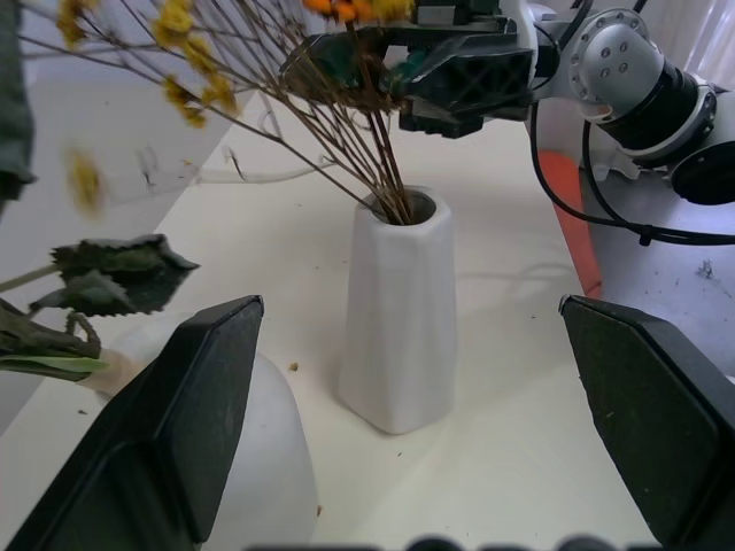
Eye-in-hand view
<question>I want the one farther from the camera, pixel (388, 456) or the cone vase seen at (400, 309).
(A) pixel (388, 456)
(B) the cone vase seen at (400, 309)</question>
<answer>(A)</answer>
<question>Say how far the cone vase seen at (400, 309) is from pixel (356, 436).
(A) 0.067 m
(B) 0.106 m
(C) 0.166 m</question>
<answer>(B)</answer>
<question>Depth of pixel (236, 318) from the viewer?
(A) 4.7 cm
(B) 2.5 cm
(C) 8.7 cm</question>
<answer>(C)</answer>
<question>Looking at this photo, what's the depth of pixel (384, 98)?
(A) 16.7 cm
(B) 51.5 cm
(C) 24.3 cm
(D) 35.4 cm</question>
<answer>(A)</answer>
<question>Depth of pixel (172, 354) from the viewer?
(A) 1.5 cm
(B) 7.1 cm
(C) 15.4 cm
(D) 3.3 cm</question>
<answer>(B)</answer>
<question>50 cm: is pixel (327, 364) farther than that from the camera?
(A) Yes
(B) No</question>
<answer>(B)</answer>
